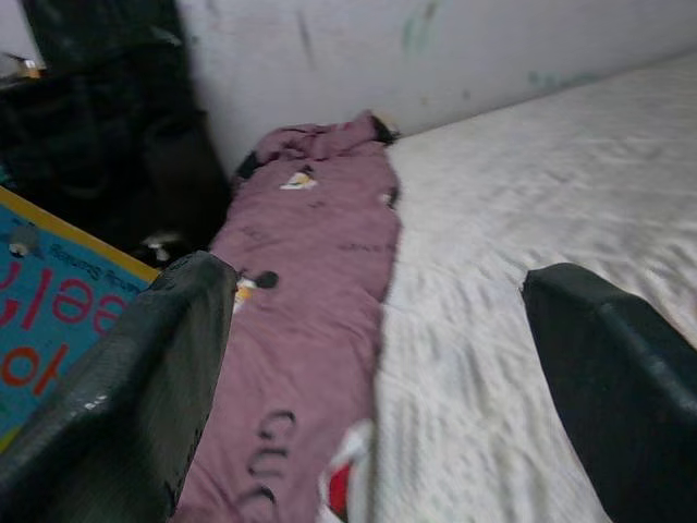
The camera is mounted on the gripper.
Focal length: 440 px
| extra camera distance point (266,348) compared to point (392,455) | 173 mm. |
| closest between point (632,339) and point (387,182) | Point (632,339). |
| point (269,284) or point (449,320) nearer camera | Point (449,320). |
